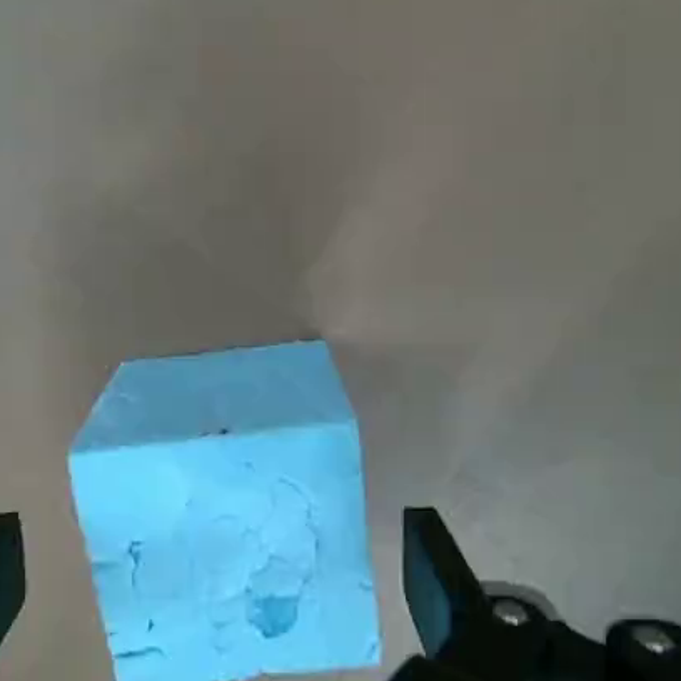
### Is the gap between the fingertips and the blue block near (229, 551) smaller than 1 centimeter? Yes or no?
No

